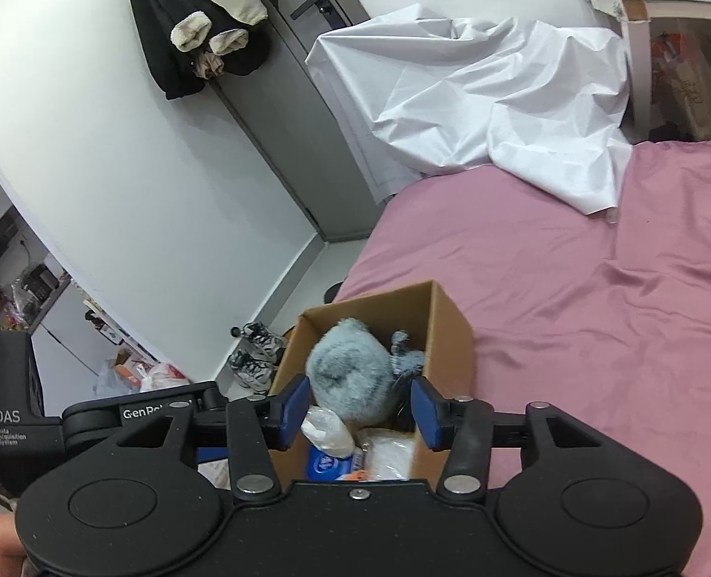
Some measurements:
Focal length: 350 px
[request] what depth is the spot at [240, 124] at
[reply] ~139.2 cm
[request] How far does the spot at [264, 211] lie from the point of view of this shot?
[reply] ~151.6 cm
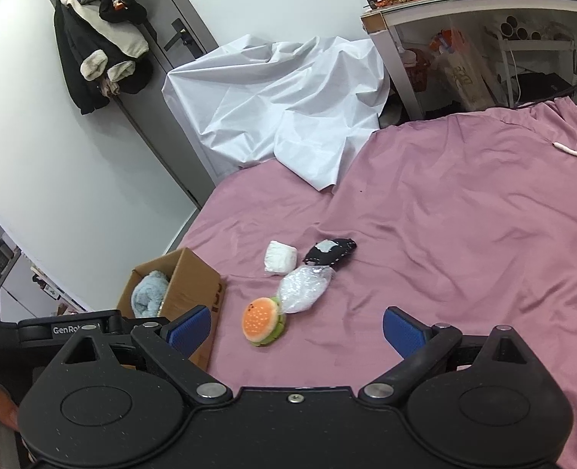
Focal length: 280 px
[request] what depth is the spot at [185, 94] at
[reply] ~71.1 cm
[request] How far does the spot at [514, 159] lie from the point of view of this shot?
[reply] ~30.6 cm
